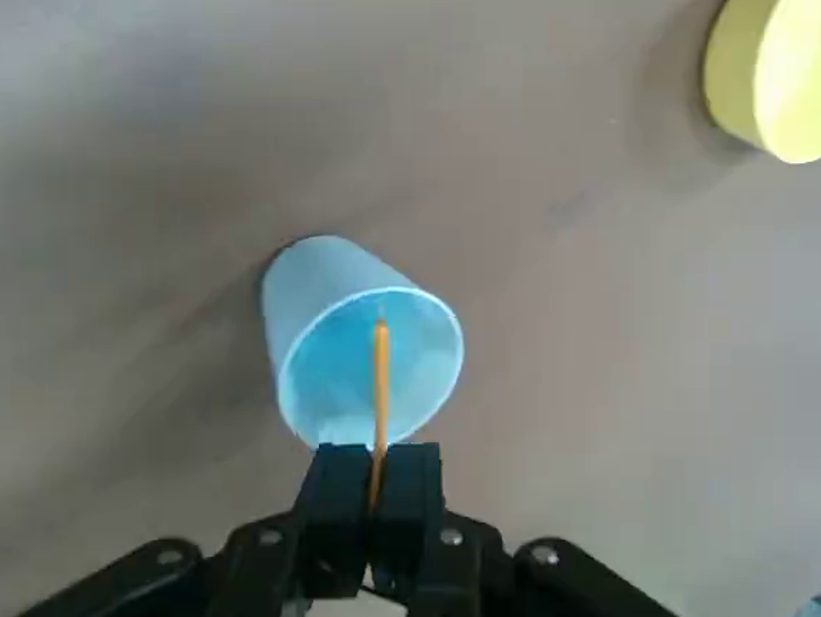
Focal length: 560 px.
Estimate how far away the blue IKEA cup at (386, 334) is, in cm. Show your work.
Real size ~ 7.3 cm
Edges: (270, 352), (459, 323)
Size in the image = sqrt((459 - 270)**2 + (352 - 323)**2) = 191 px
Depth = focal length * real size / size in the image = 560 * 7.3 / 191 = 21.4 cm
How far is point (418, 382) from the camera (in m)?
0.239
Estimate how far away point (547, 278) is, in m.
0.339
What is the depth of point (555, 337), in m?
0.360
